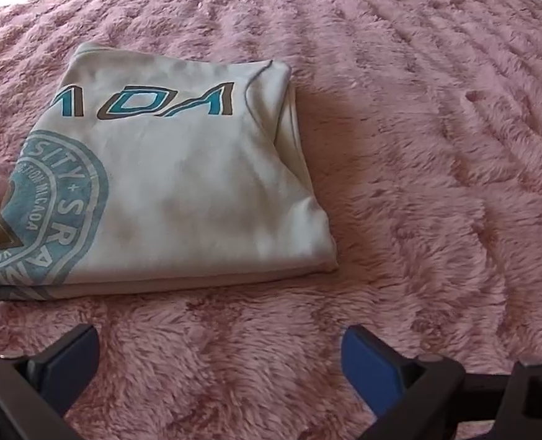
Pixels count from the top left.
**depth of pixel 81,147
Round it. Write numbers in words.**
Thirty-seven centimetres

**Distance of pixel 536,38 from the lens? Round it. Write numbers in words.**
Sixty-eight centimetres

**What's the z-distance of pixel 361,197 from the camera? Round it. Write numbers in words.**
Thirty-seven centimetres

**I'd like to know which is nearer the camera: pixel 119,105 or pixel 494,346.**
Pixel 494,346

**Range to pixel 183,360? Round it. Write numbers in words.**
Twenty-six centimetres

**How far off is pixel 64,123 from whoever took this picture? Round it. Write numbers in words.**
Forty centimetres

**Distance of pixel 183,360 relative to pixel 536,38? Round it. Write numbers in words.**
Seventy-eight centimetres

